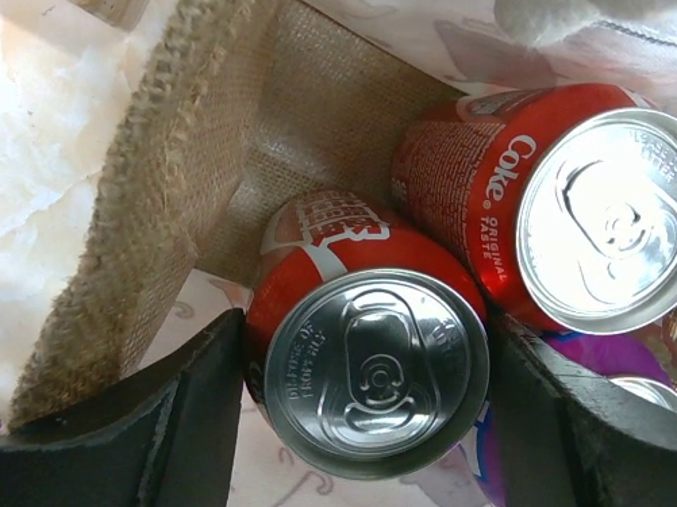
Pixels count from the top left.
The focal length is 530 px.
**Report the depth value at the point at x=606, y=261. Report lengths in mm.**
121 mm

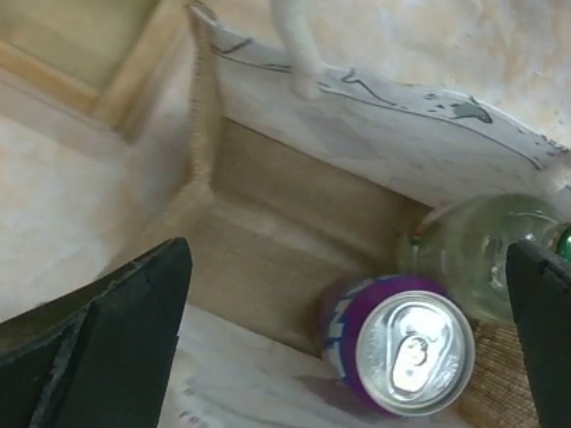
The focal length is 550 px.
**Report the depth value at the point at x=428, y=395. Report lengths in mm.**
239 mm

